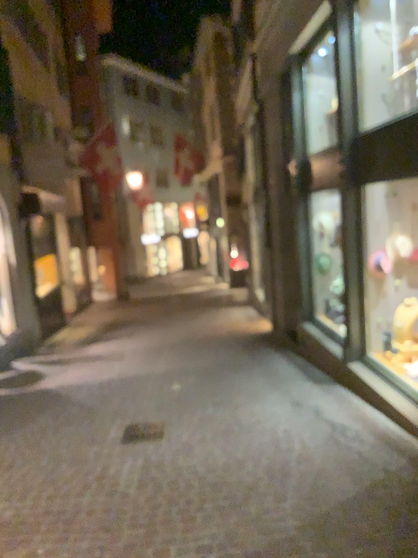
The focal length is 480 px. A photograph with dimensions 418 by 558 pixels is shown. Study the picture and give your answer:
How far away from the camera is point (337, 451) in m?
3.48

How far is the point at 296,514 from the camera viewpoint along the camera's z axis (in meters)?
2.75

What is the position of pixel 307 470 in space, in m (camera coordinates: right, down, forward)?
(0.67, 1.34, 3.23)

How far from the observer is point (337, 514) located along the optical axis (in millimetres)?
2703

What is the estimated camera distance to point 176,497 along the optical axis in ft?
10.1

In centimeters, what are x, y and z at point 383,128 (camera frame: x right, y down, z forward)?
(149, -123, 406)

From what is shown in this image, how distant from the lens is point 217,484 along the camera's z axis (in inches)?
125

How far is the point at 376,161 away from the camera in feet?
13.7

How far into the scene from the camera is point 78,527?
284 cm

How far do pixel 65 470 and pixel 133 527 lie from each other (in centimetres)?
102

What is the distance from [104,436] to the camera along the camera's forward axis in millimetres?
4219

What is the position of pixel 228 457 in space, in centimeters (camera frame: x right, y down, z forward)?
(15, 137, 355)

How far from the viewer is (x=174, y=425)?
4.34 m

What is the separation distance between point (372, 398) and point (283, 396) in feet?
2.87
